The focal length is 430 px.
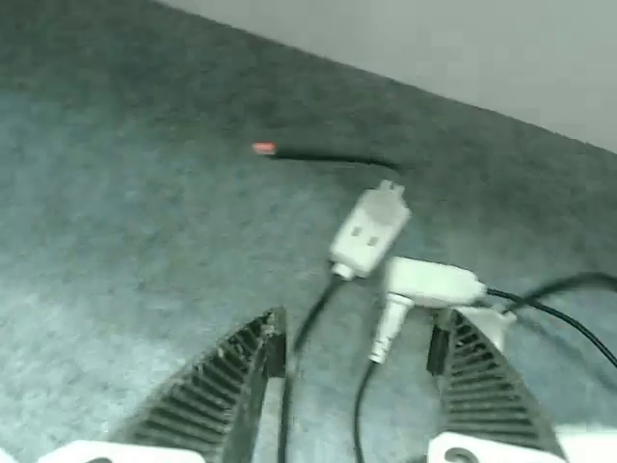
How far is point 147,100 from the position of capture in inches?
12.17

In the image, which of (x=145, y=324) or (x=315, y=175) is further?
(x=315, y=175)

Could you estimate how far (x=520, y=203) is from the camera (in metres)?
0.290

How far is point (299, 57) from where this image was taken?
0.326m

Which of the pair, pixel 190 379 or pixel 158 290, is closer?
pixel 190 379

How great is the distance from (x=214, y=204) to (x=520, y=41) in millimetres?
213

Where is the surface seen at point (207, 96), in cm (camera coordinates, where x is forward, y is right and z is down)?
(31.1, -7.9, -9.7)

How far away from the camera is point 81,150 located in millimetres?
294

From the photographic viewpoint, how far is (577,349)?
258mm

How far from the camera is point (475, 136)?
0.307 m

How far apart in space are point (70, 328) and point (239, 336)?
7.74 inches

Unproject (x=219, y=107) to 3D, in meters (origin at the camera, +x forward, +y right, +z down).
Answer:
(0.309, -0.070, -0.089)

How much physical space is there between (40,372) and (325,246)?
0.587ft

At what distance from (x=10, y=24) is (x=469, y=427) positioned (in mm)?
412

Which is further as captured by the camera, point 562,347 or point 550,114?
point 550,114

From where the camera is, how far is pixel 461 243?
11.01 inches

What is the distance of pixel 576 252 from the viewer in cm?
27.9
